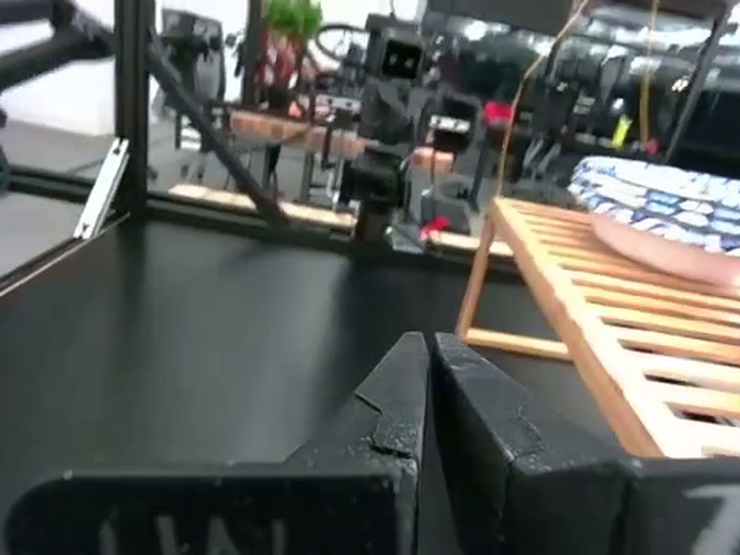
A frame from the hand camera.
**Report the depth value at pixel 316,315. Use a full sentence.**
Pixel 316,315 is at a depth of 26.5 inches.

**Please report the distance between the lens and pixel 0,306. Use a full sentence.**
The distance from the camera to pixel 0,306 is 22.7 inches.

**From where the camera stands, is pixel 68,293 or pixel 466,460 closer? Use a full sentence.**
In the depth comparison of pixel 68,293 and pixel 466,460, the closer one is pixel 466,460.

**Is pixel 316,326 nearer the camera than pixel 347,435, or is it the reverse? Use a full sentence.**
Measured from the camera, the closer of pixel 316,326 and pixel 347,435 is pixel 347,435.

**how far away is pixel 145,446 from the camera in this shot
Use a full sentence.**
The image puts pixel 145,446 at a depth of 16.4 inches.

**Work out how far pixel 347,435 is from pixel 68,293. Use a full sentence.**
The distance of pixel 347,435 from pixel 68,293 is about 26.5 inches.

